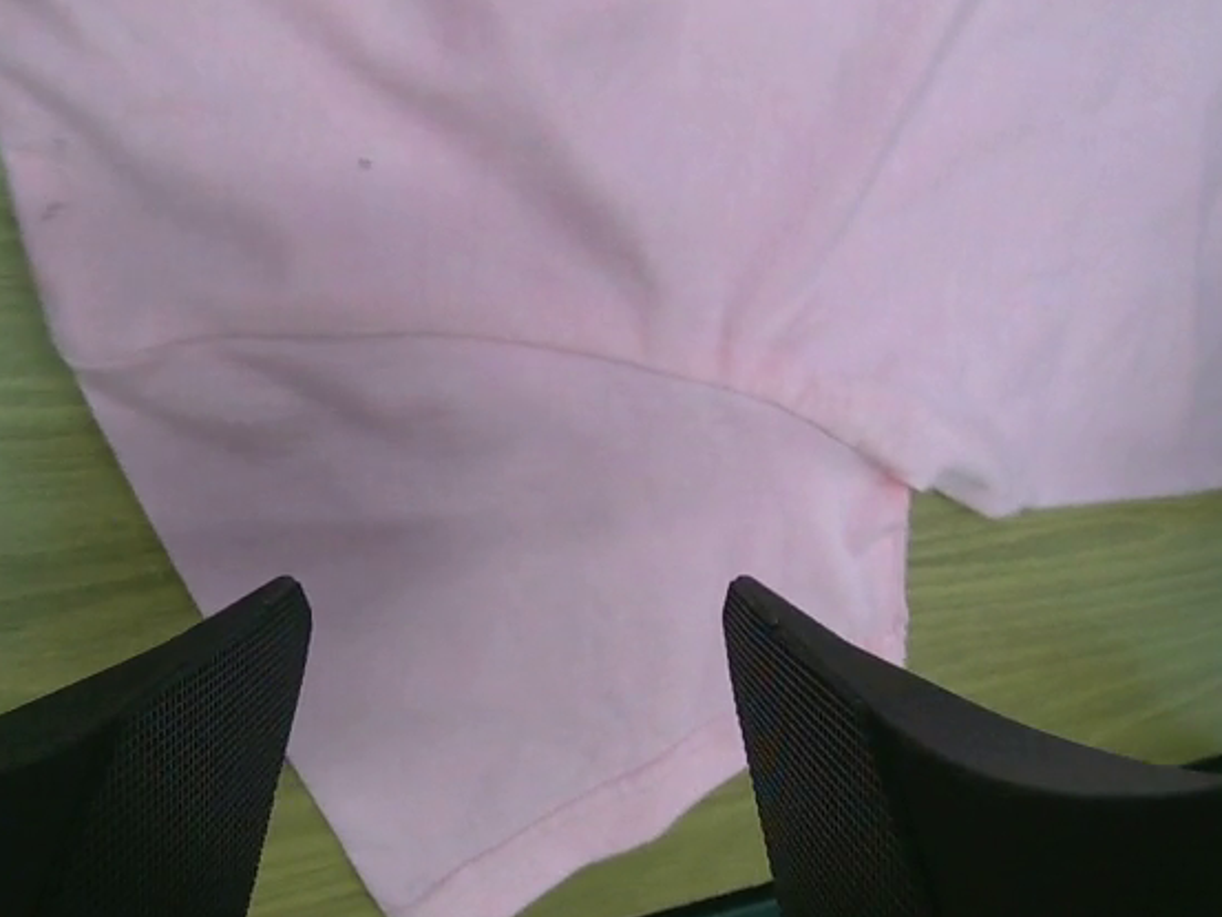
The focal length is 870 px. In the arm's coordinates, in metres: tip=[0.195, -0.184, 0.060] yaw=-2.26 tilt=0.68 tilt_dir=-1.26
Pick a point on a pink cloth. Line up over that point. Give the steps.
Pink cloth: pixel (520, 299)
Where the gripper would land: (429, 512)
Error right in the picture ~ 0.022 m
Error up in the picture ~ 0.045 m
Picture right, in the arm's axes = (cos(yaw), sin(yaw)) = (cos(-2.26), sin(-2.26)) = (-0.636, -0.772)
Picture up, in the arm's axes = (-sin(yaw), cos(yaw)) = (0.772, -0.636)
Move = error right * picture right + error up * picture up = 0.022 * (-0.636, -0.772) + 0.045 * (0.772, -0.636) = (0.021, -0.046) m
Goal = tip + move = (0.195, -0.184) + (0.021, -0.046) = (0.216, -0.230) m
Distance to move = sqrt(0.021**2 + (-0.046)**2) = 0.051 m
Lined up already (within 0.02 m)? 0.051 >= 0.02, so no
